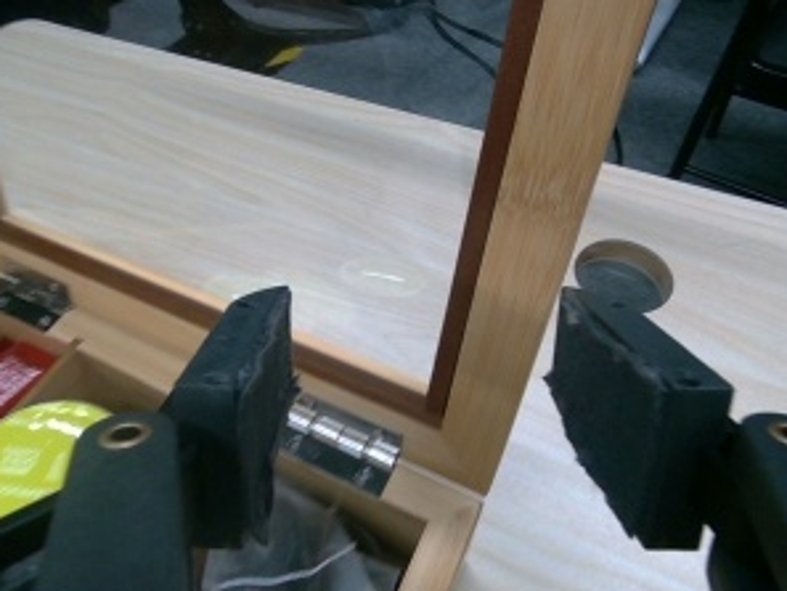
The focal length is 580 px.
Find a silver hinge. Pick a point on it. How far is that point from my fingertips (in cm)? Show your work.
Where the fingertips would meet: at (420, 324), depth: about 11.2 cm
Silver hinge: at (345, 438), depth: about 17.6 cm
Ahead = object depth - fingertip depth = 17.6 - 11.2 = 6.4 cm
Right of the fingertips: about -1.8 cm
Down from the fingertips: about 3.9 cm
Distance = sqrt(ahead^2 + right^2 + down^2) = sqrt(6.4^2 + (-1.8)^2 + 3.9^2) = 7.7 cm
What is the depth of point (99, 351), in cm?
20.1
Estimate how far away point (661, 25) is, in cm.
153.3
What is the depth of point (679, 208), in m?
0.329
